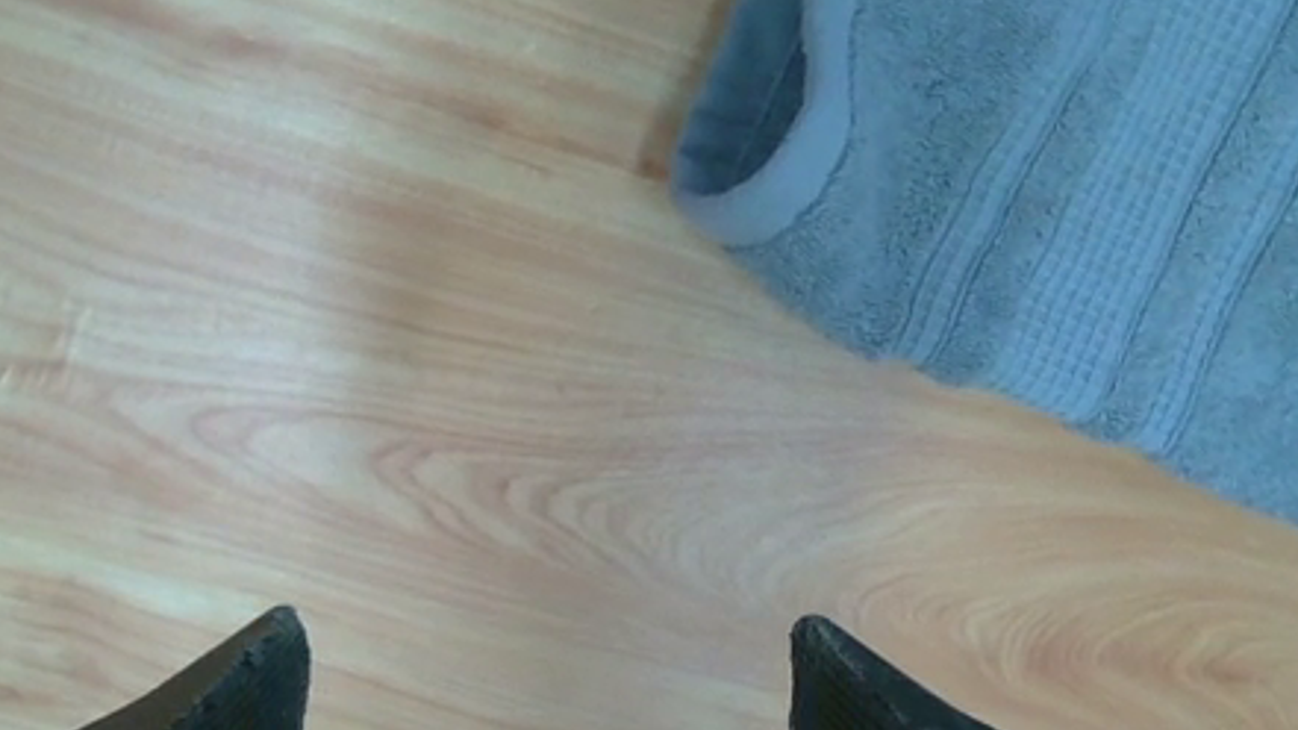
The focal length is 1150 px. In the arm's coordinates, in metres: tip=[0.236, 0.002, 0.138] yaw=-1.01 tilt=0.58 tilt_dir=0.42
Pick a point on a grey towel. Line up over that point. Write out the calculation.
Grey towel: at (1087, 107)
Where the gripper would land: (503, 415)
Offset right in the picture ≈ 0.132 m
Offset up in the picture ≈ 0.072 m
Picture right, in the arm's axes = (cos(yaw), sin(yaw)) = (cos(-1.01), sin(-1.01)) = (0.532, -0.847)
Picture up, in the arm's axes = (-sin(yaw), cos(yaw)) = (0.847, 0.532)
Move = offset right * picture right + offset up * picture up = 0.132 * (0.532, -0.847) + 0.072 * (0.847, 0.532) = (0.131, -0.074) m
Goal = tip + move = (0.236, 0.002) + (0.131, -0.074) = (0.367, -0.072) m
Distance to move = sqrt(0.131^2 + (-0.074)^2) = 0.150 m
Lined up before the move (within 0.02 m)? 0.150 >= 0.02, so no
